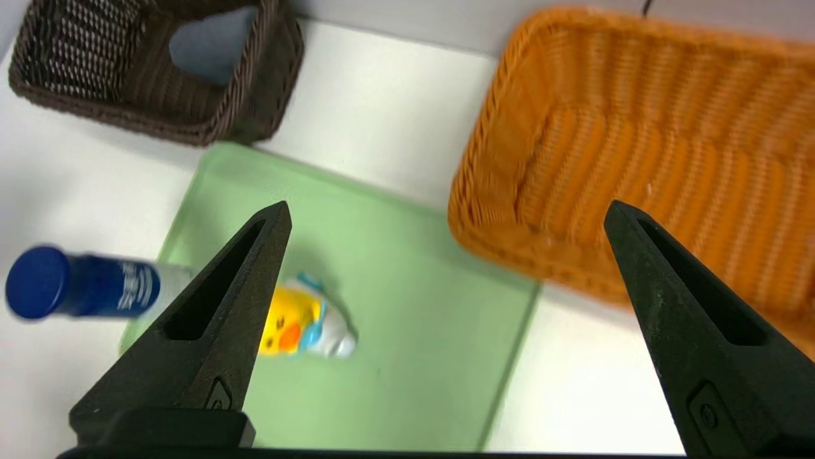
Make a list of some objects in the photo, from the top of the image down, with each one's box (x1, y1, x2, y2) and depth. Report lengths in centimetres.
1. dark brown woven basket: [9, 0, 303, 145], 49.1 cm
2. gray cloth: [169, 6, 257, 85], 40.1 cm
3. orange wicker basket: [448, 9, 815, 337], 33.2 cm
4. green cutting board: [159, 144, 536, 451], 36.8 cm
5. blue cylindrical bottle: [6, 246, 195, 319], 25.9 cm
6. yellow duck toy: [259, 273, 356, 358], 30.5 cm

